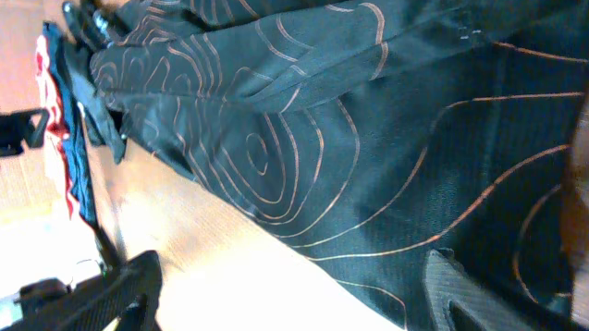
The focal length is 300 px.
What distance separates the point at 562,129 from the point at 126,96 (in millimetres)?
360

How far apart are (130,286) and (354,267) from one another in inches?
3.46

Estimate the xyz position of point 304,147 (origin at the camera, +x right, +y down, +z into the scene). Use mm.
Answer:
(5, -9, 144)

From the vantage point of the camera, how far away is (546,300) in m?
0.094

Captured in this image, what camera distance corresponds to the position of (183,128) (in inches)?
9.97

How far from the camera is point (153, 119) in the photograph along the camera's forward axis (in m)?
0.293

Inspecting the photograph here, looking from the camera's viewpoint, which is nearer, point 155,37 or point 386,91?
point 386,91

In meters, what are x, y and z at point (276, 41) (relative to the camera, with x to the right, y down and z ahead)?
(-0.009, -0.061, 0.146)

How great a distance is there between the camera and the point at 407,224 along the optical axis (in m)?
0.111

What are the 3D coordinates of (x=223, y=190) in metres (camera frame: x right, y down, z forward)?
(-0.053, 0.019, 0.222)

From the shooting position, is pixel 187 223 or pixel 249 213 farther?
pixel 187 223

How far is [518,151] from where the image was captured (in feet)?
0.294

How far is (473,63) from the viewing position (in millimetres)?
91

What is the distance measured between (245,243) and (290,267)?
0.175ft

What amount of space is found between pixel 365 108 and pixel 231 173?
0.119 m

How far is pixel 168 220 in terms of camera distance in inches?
14.49

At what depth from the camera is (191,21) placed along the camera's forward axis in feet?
0.697

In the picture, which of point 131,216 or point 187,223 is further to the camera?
point 131,216

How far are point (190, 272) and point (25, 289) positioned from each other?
1.555 ft

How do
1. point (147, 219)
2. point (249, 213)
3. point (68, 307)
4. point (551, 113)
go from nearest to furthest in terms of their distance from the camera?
point (68, 307) < point (551, 113) < point (249, 213) < point (147, 219)

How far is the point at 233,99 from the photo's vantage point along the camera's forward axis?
0.586 feet

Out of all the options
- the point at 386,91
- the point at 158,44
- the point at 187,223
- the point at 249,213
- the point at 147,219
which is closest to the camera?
the point at 386,91

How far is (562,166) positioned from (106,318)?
129mm
